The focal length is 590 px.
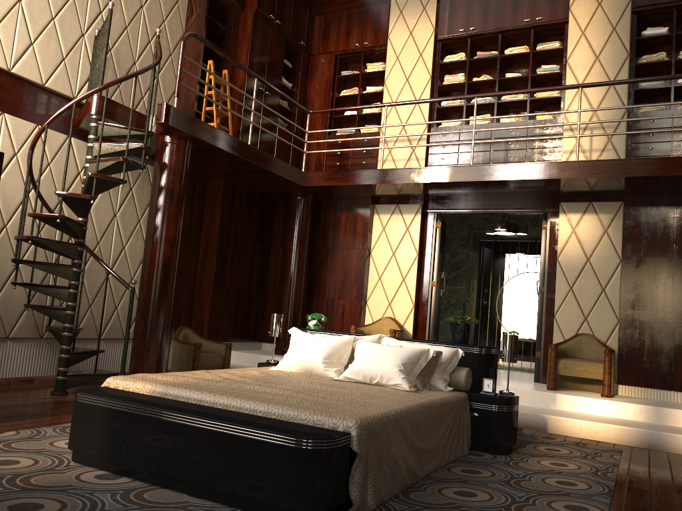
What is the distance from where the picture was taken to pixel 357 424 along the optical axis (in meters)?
2.36

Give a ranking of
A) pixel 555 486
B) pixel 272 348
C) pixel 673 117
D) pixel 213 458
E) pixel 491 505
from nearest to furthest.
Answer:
pixel 213 458 → pixel 491 505 → pixel 555 486 → pixel 673 117 → pixel 272 348

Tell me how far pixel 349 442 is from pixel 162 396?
101 cm

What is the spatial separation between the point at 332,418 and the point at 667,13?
5.86m

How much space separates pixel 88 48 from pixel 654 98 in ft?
18.4

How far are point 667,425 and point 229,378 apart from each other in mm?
3617

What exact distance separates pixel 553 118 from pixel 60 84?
190 inches

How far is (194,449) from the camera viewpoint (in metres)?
2.39

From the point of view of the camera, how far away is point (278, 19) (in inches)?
281

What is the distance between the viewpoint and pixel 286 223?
7481mm

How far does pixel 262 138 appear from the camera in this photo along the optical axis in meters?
6.98

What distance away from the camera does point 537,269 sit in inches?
313

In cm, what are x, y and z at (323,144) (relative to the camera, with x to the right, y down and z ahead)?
(-23, -143, 755)

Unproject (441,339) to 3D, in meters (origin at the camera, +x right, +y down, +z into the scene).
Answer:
(1.37, 1.15, 8.10)

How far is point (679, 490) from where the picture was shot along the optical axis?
10.6 ft

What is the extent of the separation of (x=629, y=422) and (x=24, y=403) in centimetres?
457

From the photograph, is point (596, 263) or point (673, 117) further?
point (596, 263)

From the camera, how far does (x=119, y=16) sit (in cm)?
561

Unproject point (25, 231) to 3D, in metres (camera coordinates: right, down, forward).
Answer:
(-2.58, -0.20, 4.83)

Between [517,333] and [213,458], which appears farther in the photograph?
[517,333]

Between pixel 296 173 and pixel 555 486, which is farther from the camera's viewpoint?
pixel 296 173

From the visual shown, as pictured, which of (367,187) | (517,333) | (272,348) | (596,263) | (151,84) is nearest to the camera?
(151,84)

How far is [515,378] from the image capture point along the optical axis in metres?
6.38
